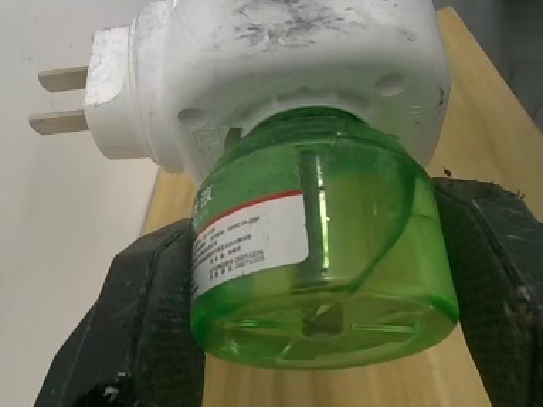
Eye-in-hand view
Camera-to-pixel <435, 108> range in cm?
Close to 9.9 cm.
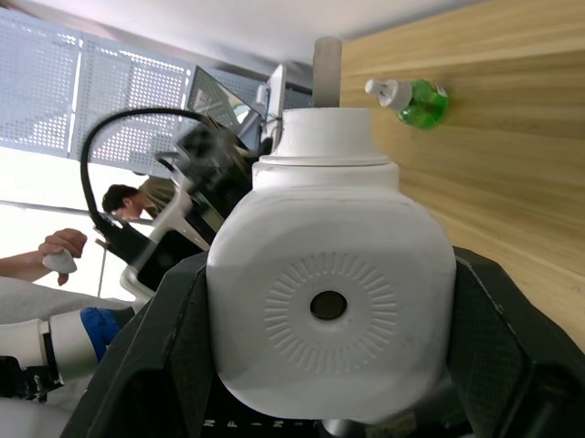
Camera-to-pixel <325, 122> range in cm?
Close to 7.9 cm.
